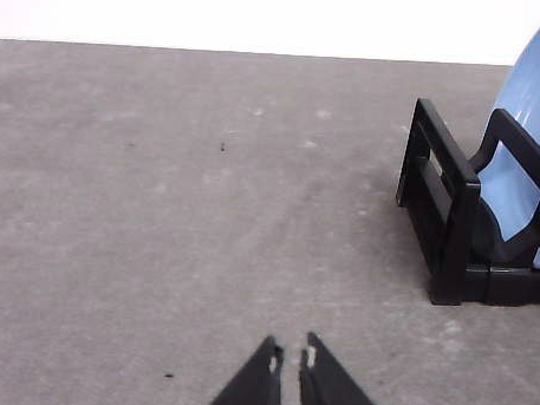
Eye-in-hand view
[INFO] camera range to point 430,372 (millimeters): 260
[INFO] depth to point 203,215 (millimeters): 373
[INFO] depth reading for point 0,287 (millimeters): 303
